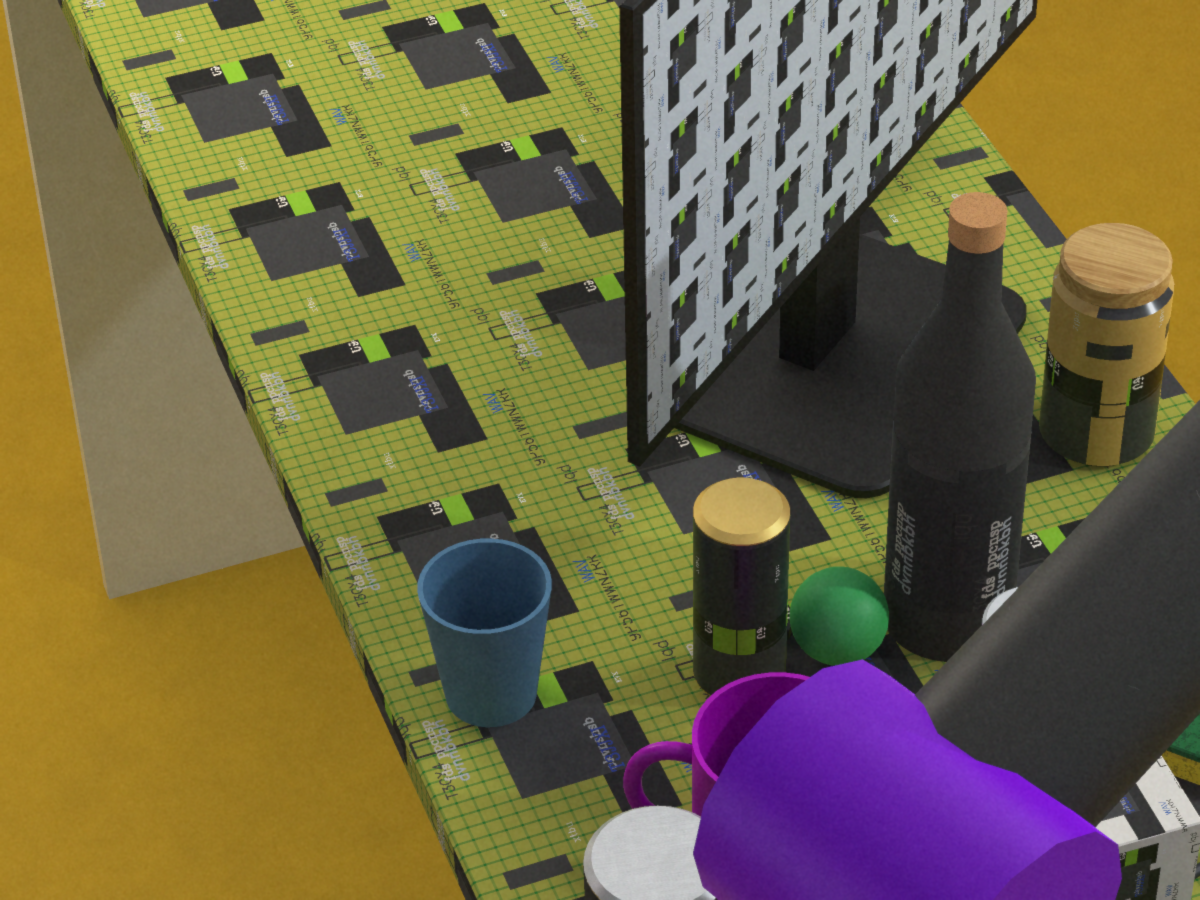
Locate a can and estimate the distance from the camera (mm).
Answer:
(739, 582), 1785 mm

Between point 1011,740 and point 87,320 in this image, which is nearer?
point 1011,740

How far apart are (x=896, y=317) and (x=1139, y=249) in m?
0.210

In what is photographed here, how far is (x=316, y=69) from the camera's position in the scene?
231.4 cm

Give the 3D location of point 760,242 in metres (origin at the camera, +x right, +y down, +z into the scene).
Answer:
(0.092, -0.119, 1.875)

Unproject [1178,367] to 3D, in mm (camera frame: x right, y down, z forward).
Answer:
(592, -84, 3340)

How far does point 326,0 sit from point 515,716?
0.730 meters

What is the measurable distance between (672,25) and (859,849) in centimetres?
77.1

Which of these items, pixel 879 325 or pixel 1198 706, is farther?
pixel 879 325

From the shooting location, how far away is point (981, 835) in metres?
0.971

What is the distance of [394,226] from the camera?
7.156 ft

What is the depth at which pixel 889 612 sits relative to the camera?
188.5 centimetres

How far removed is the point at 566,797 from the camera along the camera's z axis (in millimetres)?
1807

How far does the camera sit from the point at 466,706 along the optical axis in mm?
1836

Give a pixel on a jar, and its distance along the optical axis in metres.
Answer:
[1106,344], 1.922 metres

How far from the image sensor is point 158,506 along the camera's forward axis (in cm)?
307.0

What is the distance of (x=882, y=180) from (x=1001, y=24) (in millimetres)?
161

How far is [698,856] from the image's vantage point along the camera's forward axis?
1024 millimetres

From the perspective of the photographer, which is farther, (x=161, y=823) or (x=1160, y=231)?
(x=1160, y=231)
